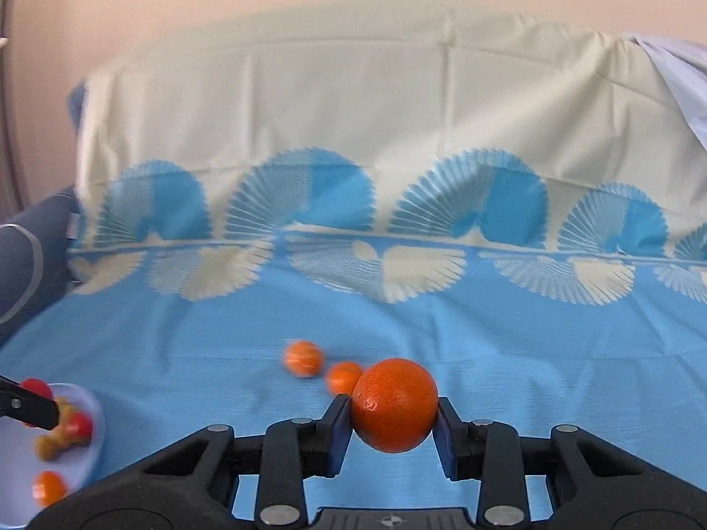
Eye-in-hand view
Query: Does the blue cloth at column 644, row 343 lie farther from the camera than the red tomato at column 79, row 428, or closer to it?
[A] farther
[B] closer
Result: [A]
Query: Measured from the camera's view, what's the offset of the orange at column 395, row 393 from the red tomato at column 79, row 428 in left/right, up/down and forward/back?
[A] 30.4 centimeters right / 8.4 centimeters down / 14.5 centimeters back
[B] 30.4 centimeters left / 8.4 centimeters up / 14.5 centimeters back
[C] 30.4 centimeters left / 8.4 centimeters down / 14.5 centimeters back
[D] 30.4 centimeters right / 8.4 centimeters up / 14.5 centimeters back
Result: [D]
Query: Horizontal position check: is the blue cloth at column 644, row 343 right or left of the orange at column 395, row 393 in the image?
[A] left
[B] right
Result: [B]
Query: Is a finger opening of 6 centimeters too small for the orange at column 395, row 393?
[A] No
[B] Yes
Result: [A]
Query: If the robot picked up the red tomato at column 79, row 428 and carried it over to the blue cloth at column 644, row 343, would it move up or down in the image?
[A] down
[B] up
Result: [B]
